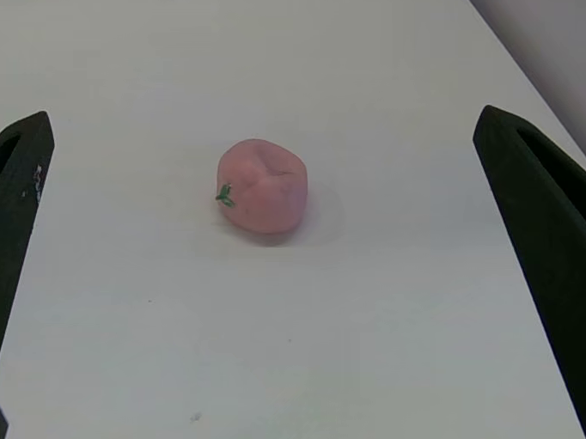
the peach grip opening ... 5.3 cm
